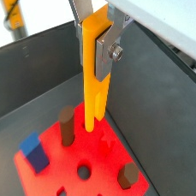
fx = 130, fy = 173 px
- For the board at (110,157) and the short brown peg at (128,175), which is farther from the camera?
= board
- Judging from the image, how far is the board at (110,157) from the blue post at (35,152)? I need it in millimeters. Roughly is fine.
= 181
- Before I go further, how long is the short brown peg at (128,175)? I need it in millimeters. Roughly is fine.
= 53
